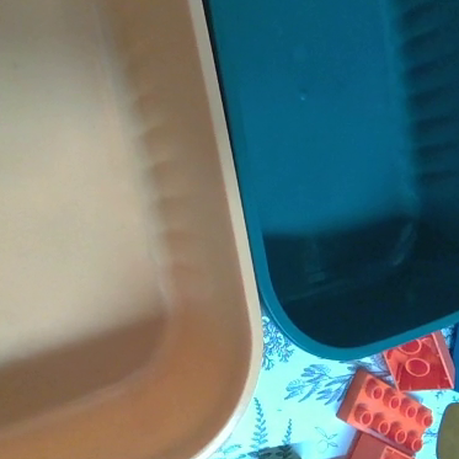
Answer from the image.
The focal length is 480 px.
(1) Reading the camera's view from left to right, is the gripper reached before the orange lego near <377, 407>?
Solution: yes
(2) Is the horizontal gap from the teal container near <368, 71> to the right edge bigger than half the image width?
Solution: no
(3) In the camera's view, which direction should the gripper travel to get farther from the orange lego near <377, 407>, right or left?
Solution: left
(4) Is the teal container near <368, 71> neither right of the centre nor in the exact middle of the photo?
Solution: no
